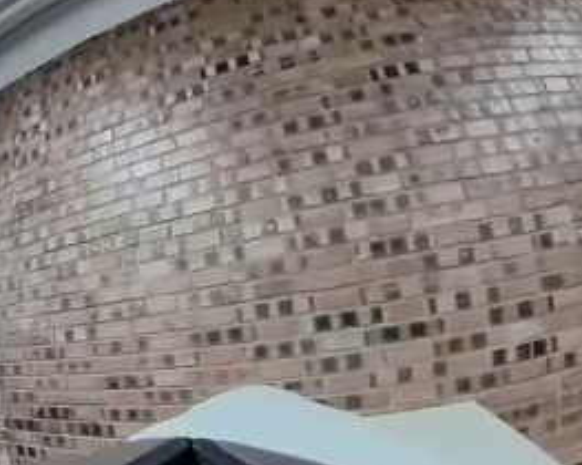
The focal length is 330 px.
nearer of the surface at 133,319 and the surface at 82,52: the surface at 133,319
the surface at 421,91 depth value: 1059 mm
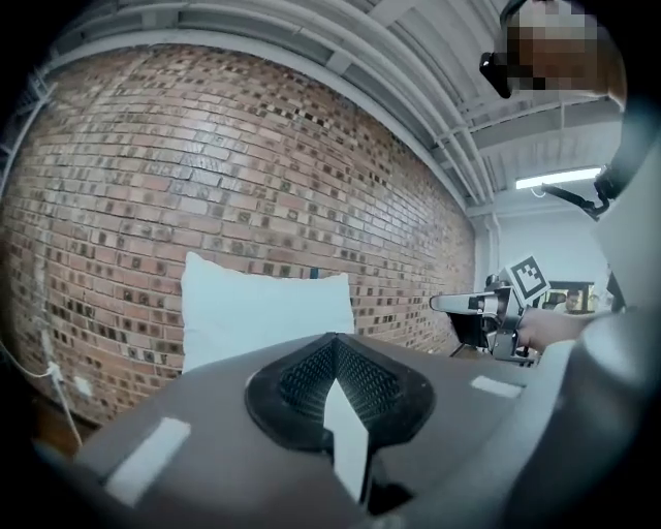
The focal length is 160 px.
nearer of the surface at 477,234 and the surface at 462,314: the surface at 462,314
the surface at 414,252 depth value: 1146 mm
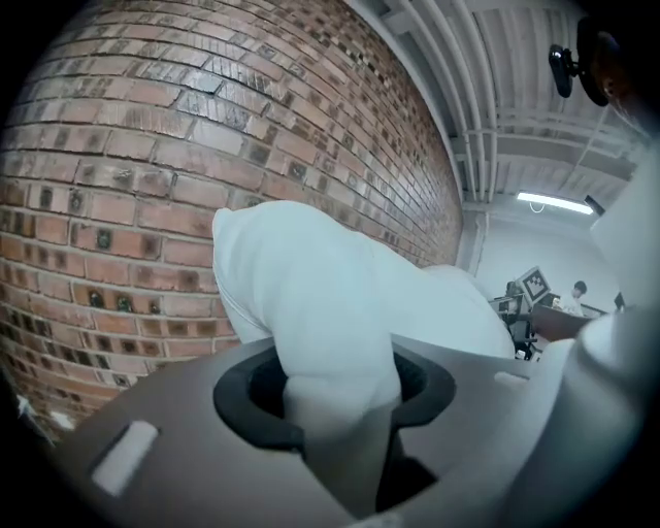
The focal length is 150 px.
nearer of the surface at 427,259 and the surface at 325,182: the surface at 325,182
the surface at 220,196 depth value: 266 mm
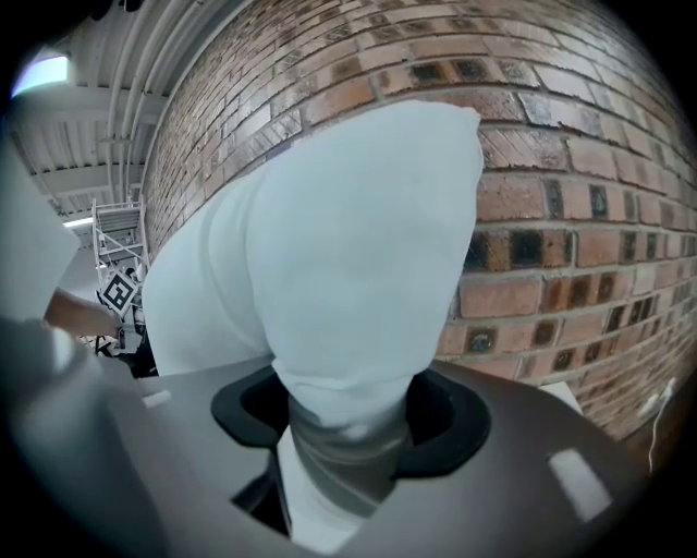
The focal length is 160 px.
nearer of the surface at 486,156 and the surface at 227,168: the surface at 486,156
the surface at 476,362 depth value: 190 mm
